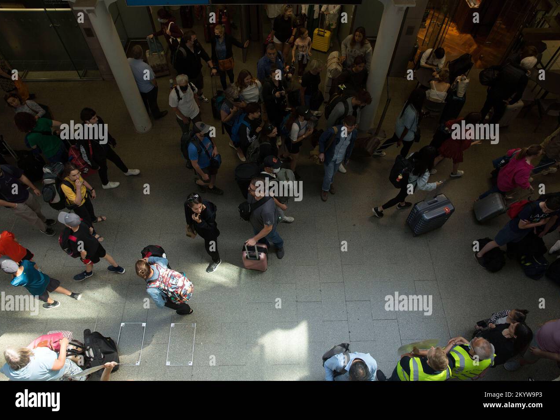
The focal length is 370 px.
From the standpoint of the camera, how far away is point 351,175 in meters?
7.06

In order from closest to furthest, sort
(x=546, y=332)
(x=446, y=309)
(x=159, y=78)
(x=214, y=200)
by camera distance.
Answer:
(x=546, y=332), (x=446, y=309), (x=214, y=200), (x=159, y=78)

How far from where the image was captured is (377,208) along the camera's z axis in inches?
251

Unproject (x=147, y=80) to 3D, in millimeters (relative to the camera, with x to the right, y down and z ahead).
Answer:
(-2557, -2494, 7130)

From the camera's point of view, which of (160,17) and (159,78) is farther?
(159,78)

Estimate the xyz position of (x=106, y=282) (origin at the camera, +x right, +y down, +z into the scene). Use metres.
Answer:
(-2.62, 1.09, 5.59)

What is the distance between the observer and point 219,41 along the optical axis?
7.41m

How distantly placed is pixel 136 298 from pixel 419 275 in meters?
4.33

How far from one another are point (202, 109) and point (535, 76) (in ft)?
24.1

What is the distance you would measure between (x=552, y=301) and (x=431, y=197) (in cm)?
239

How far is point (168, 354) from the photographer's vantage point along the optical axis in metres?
5.01

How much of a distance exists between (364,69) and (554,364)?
555cm

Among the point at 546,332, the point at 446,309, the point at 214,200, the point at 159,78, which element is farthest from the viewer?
the point at 159,78

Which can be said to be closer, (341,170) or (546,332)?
(546,332)

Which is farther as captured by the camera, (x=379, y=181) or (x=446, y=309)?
(x=379, y=181)

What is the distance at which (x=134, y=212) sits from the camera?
6403 millimetres

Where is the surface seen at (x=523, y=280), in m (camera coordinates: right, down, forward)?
(3.79, 1.10, 5.77)

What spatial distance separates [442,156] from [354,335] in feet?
11.8

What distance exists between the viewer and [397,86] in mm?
8946

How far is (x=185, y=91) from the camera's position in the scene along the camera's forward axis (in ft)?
21.0

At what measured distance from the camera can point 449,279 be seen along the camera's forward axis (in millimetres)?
5785

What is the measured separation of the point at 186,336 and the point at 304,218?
8.80 feet

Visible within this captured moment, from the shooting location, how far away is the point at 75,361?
461 cm
